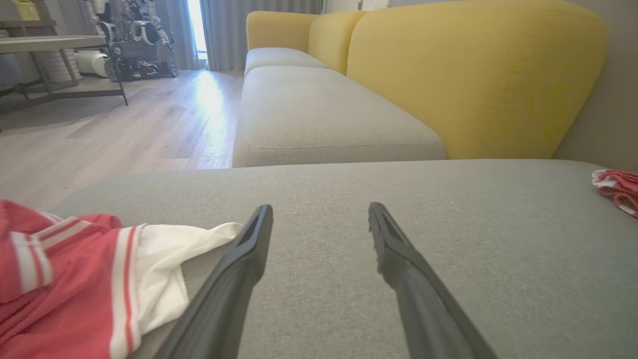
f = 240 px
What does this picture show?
A gripper's two dark fingers reach over a grey cushioned seat with red and white cloth on it, with a yellow-backed sofa and a wooden floor beyond.
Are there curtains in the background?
Yes, grey curtains hang at the far end of the room.
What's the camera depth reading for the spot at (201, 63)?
Around 315.1 centimeters.
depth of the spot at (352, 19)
Around 145.0 centimeters.
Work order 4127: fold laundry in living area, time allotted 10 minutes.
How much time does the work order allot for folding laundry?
The work order allots 10 minutes.
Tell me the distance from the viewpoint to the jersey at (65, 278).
Around 15.9 centimeters.
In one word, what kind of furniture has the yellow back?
Sofa
